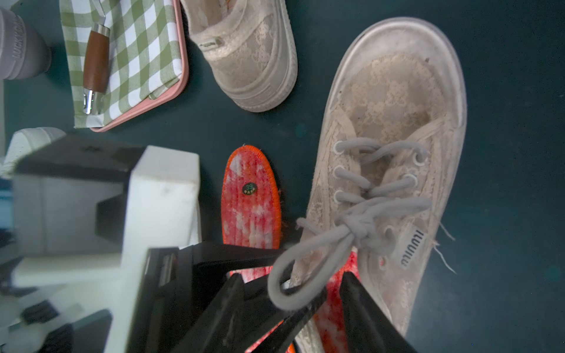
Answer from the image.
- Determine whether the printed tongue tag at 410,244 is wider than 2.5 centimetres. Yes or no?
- No.
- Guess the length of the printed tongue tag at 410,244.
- 2.4 centimetres.
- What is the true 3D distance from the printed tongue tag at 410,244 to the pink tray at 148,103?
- 33.1 centimetres.
